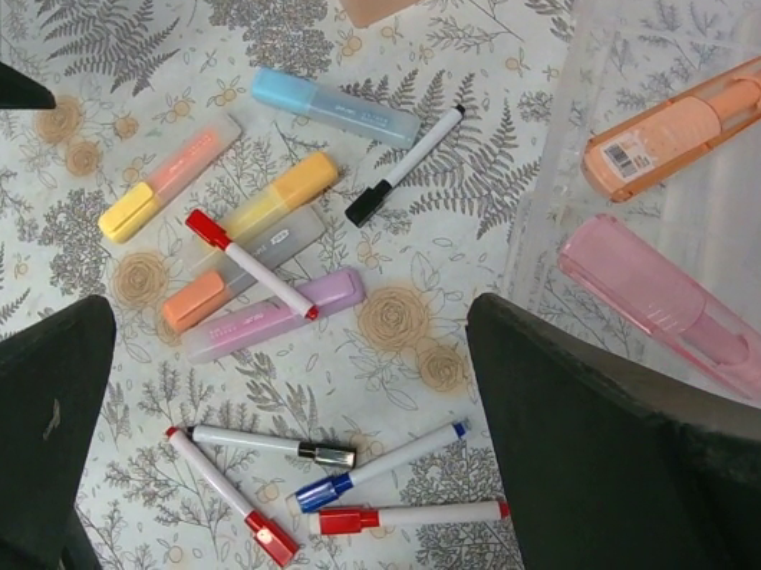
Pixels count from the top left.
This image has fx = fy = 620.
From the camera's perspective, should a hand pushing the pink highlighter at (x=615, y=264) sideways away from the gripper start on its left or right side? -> left
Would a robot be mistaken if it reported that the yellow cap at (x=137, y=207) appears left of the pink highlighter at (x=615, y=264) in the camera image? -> no
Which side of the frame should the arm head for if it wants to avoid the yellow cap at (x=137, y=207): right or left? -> right
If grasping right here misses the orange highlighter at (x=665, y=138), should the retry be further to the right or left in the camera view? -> right
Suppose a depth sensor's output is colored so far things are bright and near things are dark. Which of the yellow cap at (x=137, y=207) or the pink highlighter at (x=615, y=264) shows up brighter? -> the yellow cap
